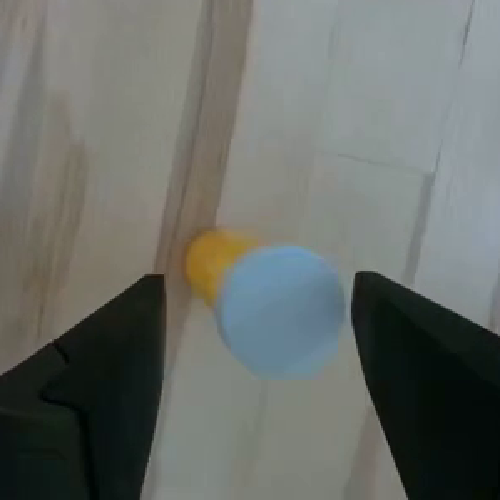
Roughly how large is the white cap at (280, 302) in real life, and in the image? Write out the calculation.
Physical size: about 2.6 cm
Opposite edges: (280, 246), (280, 377)
Apparent size = 377 - 246 = 131 px
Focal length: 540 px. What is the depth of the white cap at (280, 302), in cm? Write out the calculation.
Distance from the camera = focal length * physical size / apparent size = 540 * 2.6 / 131 = 10.7 cm
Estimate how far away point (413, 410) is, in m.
0.081
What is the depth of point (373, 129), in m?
0.179
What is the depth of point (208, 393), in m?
0.171
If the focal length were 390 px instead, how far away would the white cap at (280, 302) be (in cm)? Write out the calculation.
Distance from the camera = focal length * physical size / apparent size = 390 * 2.6 / 131 = 7.7 cm
